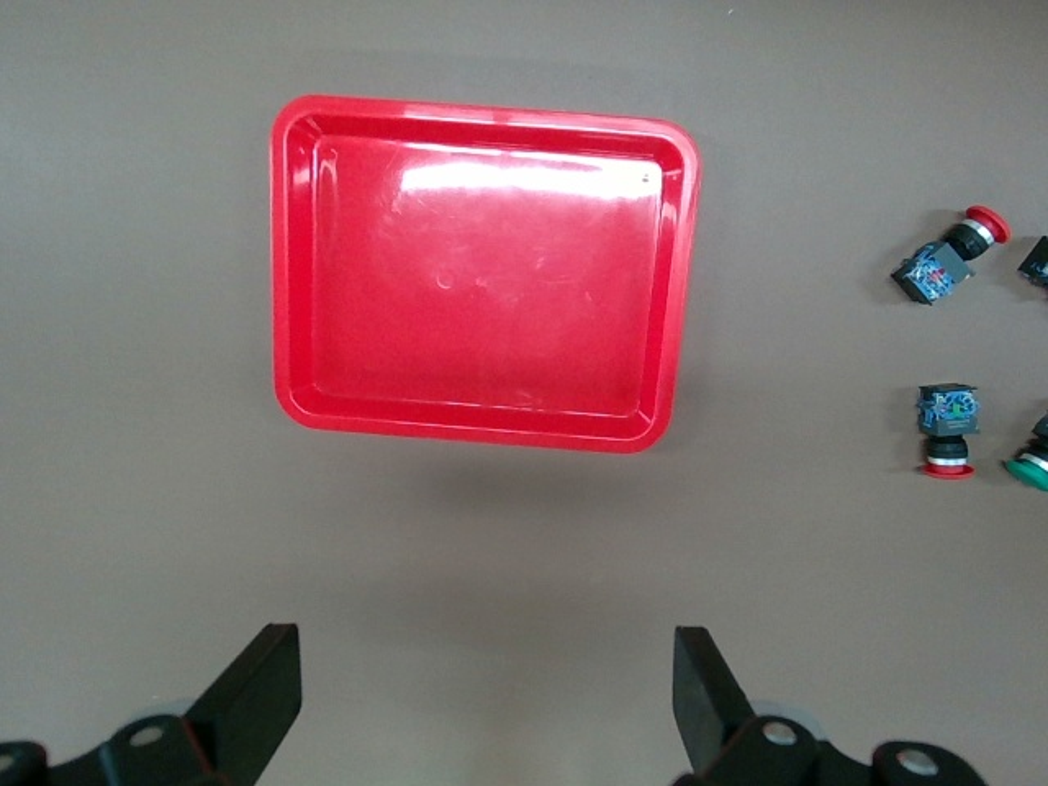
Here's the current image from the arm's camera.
[request] From this photo, how wide is the red tray? Tell me briefly.
[reply] About 331 mm across.
